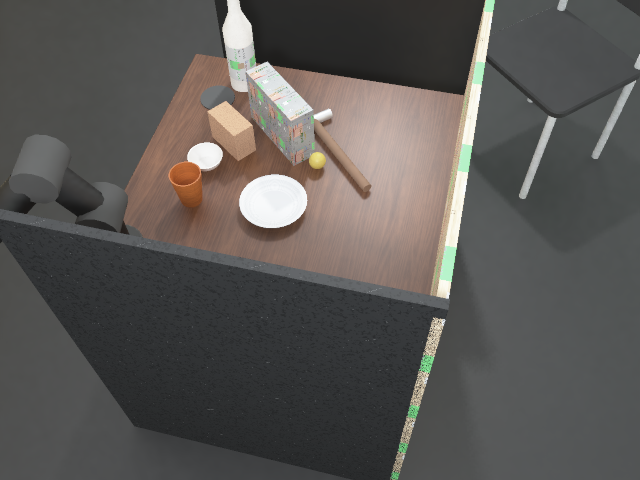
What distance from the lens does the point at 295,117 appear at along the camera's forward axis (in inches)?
62.28

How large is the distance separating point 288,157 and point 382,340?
0.675 metres

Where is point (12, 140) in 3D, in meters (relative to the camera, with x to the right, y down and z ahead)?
(-1.276, -0.413, 2.770)

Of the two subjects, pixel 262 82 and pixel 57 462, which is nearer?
pixel 262 82

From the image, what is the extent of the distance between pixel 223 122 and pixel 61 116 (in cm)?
147.5

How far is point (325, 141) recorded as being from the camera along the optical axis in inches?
68.11

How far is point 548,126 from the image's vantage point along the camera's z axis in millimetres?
2240

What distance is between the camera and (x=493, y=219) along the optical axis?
2505mm

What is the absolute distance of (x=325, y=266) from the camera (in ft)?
5.033

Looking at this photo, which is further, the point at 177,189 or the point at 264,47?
the point at 264,47

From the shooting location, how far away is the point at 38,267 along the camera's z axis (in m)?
1.296

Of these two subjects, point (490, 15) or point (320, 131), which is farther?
point (320, 131)

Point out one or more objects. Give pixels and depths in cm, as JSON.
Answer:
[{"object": "box", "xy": [281, 113], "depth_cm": 160.4}]

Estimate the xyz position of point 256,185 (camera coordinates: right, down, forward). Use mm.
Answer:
(-157, -135, 1653)

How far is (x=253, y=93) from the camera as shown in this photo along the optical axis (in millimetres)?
1704

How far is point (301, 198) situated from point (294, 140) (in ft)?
0.473

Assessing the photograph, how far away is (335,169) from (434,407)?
86.8 cm

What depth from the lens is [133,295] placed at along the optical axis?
1296 mm
